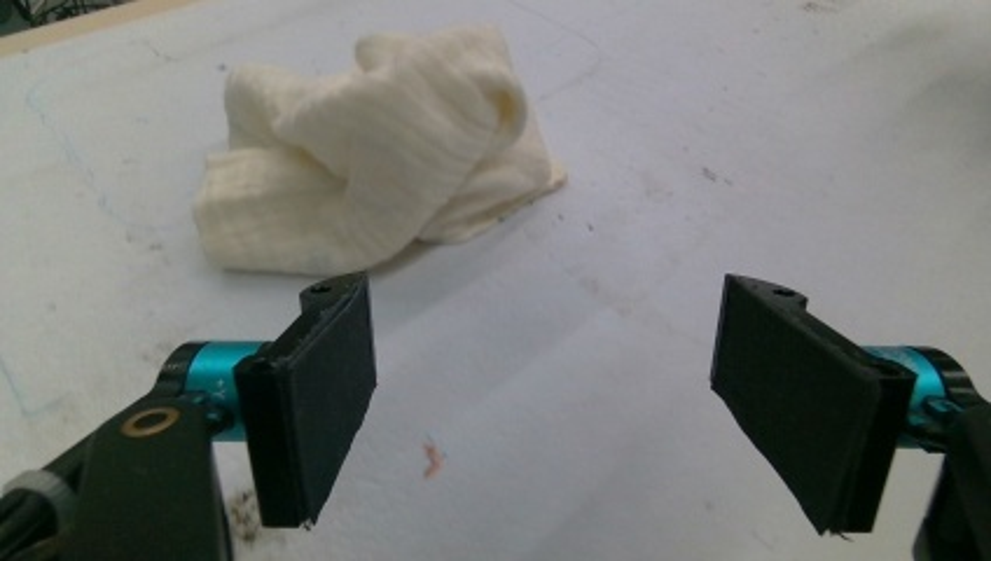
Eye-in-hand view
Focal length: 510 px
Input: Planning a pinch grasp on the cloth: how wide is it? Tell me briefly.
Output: Something like 0.066 m.
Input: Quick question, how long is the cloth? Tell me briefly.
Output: About 0.129 m.
